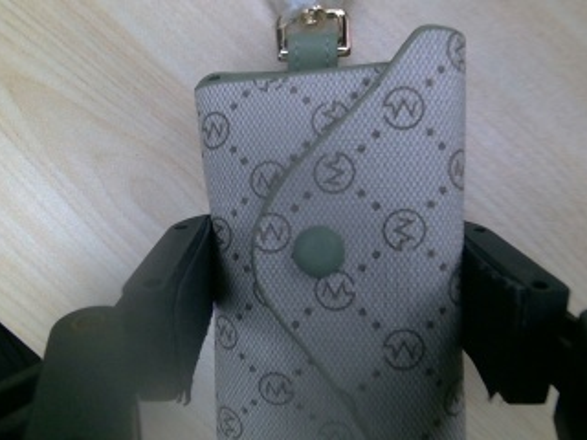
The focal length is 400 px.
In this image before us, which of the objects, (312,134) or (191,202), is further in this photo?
(191,202)

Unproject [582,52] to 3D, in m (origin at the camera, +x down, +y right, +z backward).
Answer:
(-0.046, 0.079, -0.109)

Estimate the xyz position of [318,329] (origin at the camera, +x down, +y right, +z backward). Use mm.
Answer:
(22, 5, -82)

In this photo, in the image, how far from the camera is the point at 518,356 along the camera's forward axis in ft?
0.227

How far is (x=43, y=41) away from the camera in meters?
0.122

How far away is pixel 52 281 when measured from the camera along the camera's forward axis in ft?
0.449

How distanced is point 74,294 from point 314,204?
0.339ft

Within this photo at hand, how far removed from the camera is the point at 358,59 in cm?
11.4

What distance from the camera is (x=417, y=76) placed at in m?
0.074

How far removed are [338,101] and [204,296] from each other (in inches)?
1.94

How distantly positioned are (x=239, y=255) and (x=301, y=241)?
0.049 ft

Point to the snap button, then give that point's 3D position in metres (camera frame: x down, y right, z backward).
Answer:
[316, 252], at (0.006, 0.005, -0.079)

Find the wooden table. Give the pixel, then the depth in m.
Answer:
[39, 138], 0.128 m

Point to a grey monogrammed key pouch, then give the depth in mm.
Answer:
[342, 266], 80 mm

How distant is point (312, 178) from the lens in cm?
7.8

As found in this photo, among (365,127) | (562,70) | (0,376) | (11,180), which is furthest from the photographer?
(0,376)

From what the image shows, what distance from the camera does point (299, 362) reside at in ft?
0.276

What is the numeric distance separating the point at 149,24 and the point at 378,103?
0.269 ft

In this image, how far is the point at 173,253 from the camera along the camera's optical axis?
0.079 metres

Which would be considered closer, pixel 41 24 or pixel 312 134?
pixel 312 134
